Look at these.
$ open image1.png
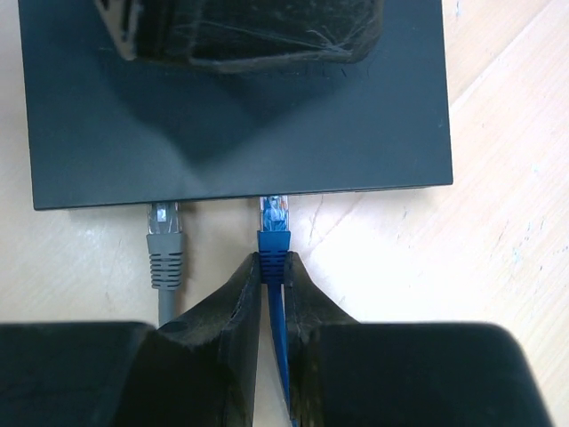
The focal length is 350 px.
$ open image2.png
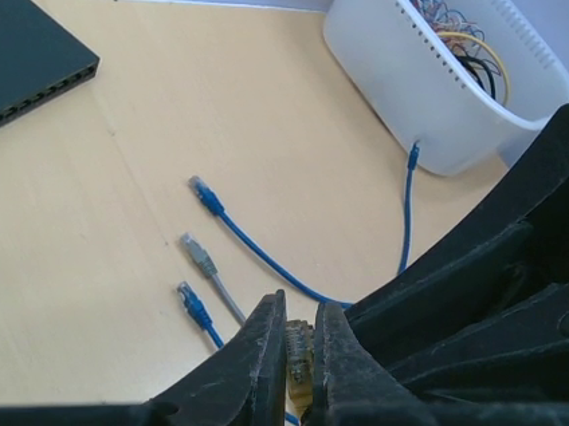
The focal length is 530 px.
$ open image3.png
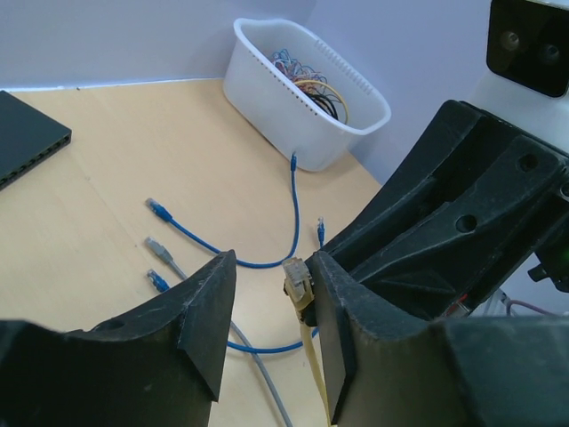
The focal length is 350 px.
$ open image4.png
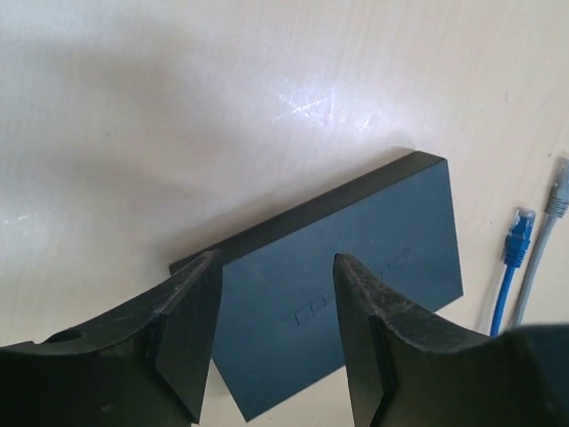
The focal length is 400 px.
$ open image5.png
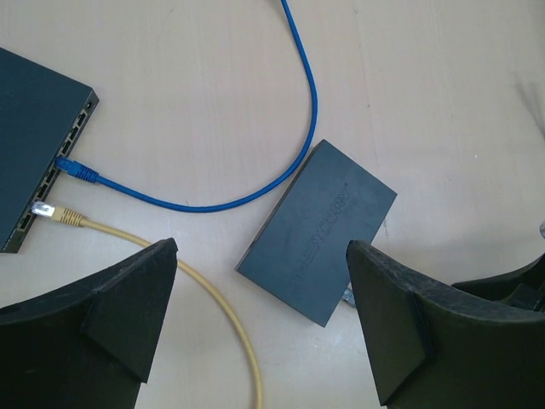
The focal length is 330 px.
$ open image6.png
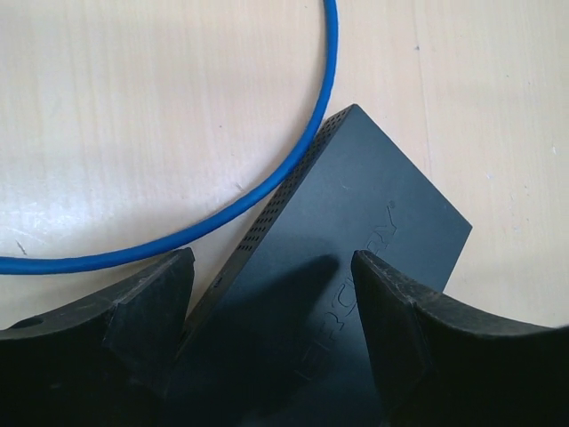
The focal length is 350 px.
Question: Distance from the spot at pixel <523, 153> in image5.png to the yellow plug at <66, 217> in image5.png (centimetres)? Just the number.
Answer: 53.0

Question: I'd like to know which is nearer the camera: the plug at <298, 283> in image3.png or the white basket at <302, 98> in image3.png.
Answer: plug

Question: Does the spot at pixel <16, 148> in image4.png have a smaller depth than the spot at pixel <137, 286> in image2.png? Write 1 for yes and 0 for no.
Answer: 1

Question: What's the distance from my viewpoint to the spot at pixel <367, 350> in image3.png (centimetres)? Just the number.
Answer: 4.8

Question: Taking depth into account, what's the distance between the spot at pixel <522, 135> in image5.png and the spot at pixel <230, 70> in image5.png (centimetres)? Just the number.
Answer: 38.5

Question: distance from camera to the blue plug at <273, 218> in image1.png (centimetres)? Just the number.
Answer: 13.9

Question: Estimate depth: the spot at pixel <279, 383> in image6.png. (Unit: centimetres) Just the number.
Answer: 13.9

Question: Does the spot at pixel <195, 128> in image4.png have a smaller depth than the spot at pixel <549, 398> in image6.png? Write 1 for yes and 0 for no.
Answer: 0

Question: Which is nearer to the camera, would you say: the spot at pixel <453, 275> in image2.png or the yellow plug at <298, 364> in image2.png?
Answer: yellow plug at <298, 364> in image2.png

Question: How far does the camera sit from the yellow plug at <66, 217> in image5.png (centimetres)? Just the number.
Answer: 28.6

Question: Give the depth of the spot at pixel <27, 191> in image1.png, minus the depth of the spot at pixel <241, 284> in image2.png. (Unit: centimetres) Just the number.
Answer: -33.2

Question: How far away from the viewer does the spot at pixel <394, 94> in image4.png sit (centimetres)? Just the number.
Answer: 22.3

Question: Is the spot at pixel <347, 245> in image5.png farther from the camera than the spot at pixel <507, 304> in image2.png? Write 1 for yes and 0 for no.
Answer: 1

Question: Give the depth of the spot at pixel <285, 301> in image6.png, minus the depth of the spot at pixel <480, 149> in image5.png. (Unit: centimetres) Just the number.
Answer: -27.3

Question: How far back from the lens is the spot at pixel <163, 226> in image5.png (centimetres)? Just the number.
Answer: 31.5

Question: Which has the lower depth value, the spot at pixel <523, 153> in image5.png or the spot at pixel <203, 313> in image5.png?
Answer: spot at pixel <203, 313> in image5.png

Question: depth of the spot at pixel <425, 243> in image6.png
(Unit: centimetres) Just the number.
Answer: 17.6

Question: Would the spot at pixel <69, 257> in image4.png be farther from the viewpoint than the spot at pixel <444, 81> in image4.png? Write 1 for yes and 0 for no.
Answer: 0

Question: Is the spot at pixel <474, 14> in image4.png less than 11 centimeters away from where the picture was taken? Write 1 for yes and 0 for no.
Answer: 0

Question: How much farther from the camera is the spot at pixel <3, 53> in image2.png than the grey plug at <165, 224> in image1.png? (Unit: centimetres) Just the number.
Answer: 33.7

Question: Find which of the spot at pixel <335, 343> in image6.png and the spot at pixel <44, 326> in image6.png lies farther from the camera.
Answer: spot at pixel <335, 343> in image6.png

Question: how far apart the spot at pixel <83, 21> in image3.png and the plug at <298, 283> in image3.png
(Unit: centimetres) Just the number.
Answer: 56.9

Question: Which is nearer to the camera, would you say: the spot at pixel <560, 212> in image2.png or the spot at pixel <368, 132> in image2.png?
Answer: spot at pixel <560, 212> in image2.png

